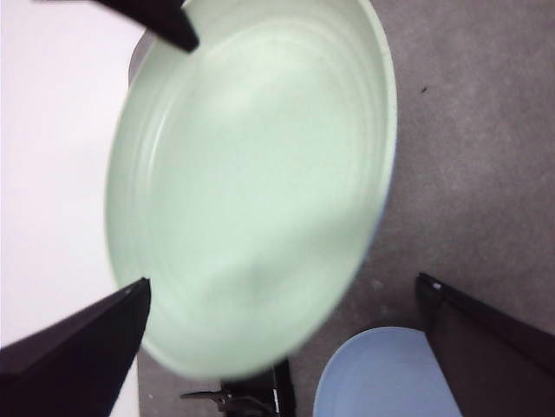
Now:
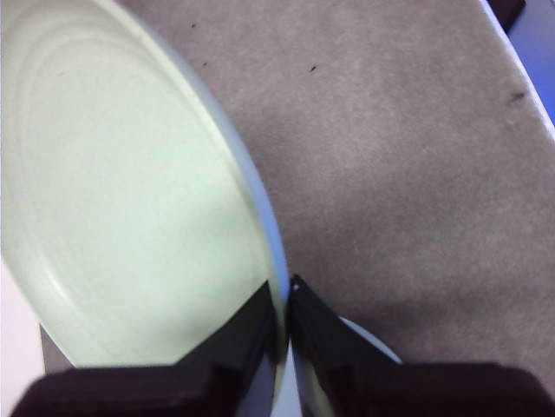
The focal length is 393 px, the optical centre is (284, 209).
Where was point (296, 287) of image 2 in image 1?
on the gripper
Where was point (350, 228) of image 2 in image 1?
[452, 251]
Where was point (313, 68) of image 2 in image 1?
[424, 89]
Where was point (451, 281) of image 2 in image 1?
out of view
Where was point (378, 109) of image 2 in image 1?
[493, 133]
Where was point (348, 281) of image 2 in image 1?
hidden
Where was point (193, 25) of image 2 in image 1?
hidden
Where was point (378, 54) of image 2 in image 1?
[497, 78]
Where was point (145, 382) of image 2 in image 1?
on the gripper
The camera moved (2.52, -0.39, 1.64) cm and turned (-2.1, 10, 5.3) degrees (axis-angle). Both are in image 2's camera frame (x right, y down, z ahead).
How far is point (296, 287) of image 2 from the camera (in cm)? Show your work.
Match in image 1: it moves with the camera, so can't triangulate
Estimated depth ≈ 11.9 cm
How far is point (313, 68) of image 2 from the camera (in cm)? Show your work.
Match in image 1: (424, 89)
Lens distortion: small
Without the rotation = (424, 89) rotated by (2.1, -10, -5.3) degrees = (340, 70)
Disparity in x = 340 - 313 = 27 px
Pixels from centre = 340 - 284 = 56 px
Depth = (focal length * move right - pixels from centre * move ahead) / disparity = (393 * 2.52 - 56 * 1.64) / 27 = (990.36 - 91.84) / 27 = 898.52 / 27 = 33.3 cm
